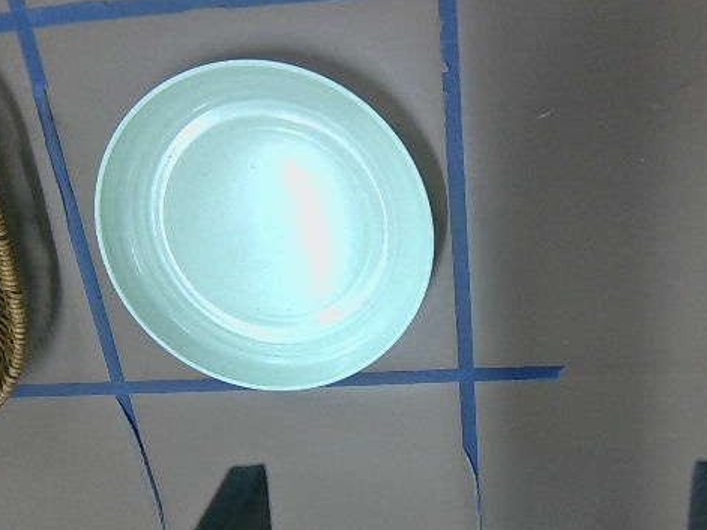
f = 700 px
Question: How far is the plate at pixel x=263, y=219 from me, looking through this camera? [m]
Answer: 0.42 m.

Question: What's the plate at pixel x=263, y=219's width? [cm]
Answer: 20 cm.

